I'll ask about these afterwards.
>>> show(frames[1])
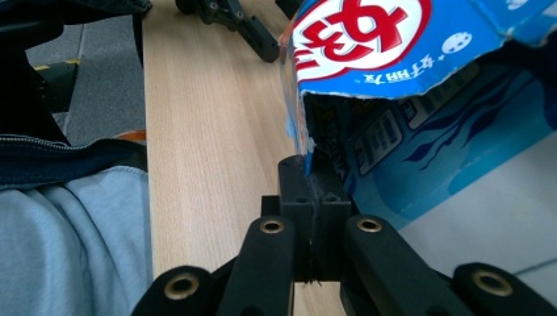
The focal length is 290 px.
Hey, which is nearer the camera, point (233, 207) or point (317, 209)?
point (317, 209)

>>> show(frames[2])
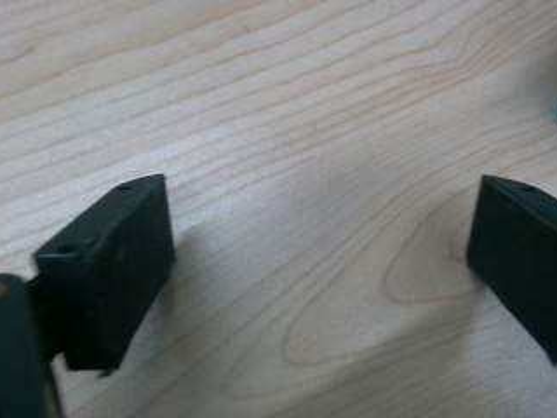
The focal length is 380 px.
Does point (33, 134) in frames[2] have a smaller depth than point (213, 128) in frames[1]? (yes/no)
yes

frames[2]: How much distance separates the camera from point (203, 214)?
10.8cm

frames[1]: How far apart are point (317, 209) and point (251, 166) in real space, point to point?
13.3cm

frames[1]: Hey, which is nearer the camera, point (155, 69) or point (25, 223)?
point (25, 223)

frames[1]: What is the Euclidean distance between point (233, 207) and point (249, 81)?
12.0cm

